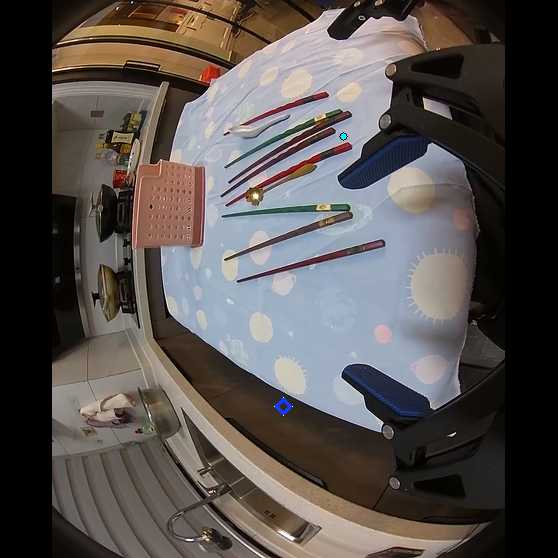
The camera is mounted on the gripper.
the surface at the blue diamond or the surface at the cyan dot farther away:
surface at the blue diamond
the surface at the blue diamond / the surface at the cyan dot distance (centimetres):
61
